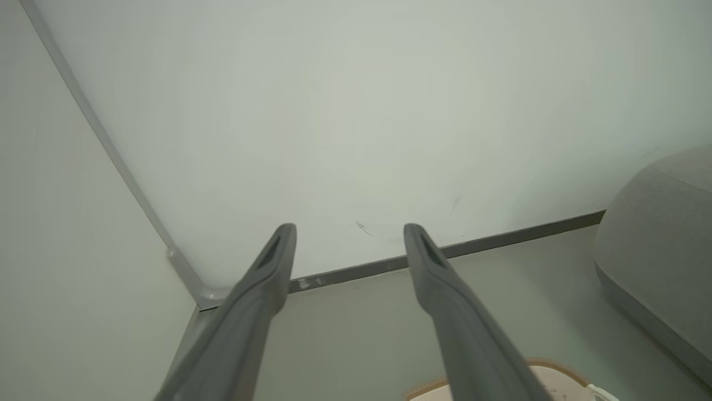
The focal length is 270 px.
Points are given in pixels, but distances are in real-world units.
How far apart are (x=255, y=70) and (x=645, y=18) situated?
2.873ft

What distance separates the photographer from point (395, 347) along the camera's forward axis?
626 mm

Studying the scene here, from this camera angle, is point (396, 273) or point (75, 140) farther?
point (396, 273)

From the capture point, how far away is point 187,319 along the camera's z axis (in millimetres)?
697

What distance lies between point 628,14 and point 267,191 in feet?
3.038

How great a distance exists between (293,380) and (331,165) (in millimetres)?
501

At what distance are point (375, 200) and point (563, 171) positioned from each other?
1.738 feet

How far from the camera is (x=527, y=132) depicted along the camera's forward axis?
26.59 inches

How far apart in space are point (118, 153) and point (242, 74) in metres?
0.347

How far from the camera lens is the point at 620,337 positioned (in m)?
0.540

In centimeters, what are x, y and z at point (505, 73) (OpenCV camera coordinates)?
(33.6, -27.2, 60.2)

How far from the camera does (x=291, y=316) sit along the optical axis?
0.760m

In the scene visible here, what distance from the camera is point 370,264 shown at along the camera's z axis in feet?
2.694

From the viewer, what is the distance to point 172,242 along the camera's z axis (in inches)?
27.70

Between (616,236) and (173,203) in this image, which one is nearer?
(616,236)

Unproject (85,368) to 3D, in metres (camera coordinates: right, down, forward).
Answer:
(-0.449, 0.288, 0.416)

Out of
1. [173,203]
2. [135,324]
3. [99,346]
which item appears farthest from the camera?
[173,203]

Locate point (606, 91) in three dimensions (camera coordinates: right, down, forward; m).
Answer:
(0.616, -0.255, 0.642)

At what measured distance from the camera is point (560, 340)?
0.564m

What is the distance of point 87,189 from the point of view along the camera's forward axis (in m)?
0.504

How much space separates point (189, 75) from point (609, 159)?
3.557 feet

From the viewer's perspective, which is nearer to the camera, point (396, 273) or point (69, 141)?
point (69, 141)

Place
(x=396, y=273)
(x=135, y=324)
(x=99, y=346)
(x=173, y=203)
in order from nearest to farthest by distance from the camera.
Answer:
(x=99, y=346), (x=135, y=324), (x=173, y=203), (x=396, y=273)
